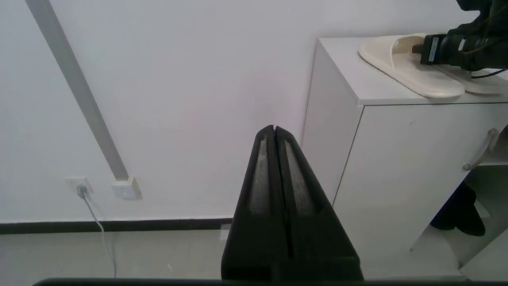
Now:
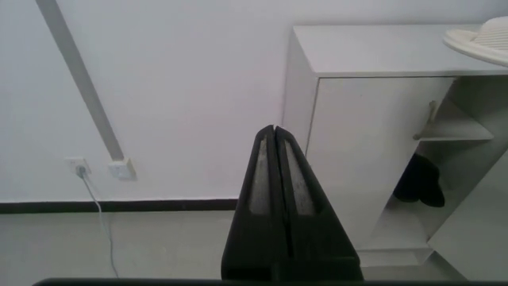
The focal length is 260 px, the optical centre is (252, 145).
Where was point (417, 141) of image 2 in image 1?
[467, 171]
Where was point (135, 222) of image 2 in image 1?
[140, 243]
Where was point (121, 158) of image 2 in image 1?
[126, 178]
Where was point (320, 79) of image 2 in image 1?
[365, 106]
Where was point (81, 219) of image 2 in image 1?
[82, 239]
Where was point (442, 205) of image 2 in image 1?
[482, 234]
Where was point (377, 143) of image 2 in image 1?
[421, 174]
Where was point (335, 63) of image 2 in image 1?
[380, 87]
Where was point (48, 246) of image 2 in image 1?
[47, 270]
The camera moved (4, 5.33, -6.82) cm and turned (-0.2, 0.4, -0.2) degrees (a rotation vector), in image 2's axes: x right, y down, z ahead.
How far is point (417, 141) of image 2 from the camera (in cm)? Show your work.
Match in image 1: (467, 171)
Lens distortion: small
Without the rotation = (467, 171) rotated by (0.2, -0.4, 0.2) degrees = (464, 171)
Shift in x = 464 - 417 = 47 px
Pixels from centre = 464 - 252 = 212 px
Depth = (focal length · move right - pixels from centre · move ahead) / shift = (260 · 4 - 212 · (-6.82)) / 47 = (1040 - (-1445.84)) / 47 = 2485.84 / 47 = 52.9 cm
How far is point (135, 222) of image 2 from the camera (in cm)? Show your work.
Match in image 1: (140, 243)
Lens distortion: small
Without the rotation = (140, 243) rotated by (0.2, -0.4, 0.2) degrees = (138, 242)
Shift in y = 242 - 222 = 20 px
Pixels from centre = 242 - 145 = 97 px
Depth = (focal length · move down - pixels from centre · move ahead) / shift = (260 · 5.33 - 97 · (-6.82)) / 20 = (1385.8 - (-661.54)) / 20 = 2047.34 / 20 = 102.4 cm
